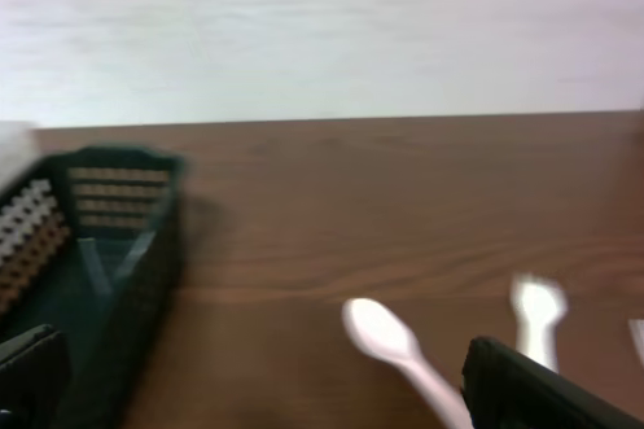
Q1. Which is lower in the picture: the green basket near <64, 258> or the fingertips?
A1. the fingertips

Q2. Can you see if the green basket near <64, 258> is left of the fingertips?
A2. yes

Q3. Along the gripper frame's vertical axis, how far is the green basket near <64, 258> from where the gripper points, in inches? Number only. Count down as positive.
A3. 4.5

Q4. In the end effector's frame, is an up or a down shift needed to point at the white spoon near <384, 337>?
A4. down

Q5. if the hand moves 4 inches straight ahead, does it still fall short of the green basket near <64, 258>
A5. yes

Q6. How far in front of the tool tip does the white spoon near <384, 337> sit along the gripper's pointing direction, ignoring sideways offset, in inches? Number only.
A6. 5.7

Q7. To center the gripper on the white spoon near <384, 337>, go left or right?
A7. right

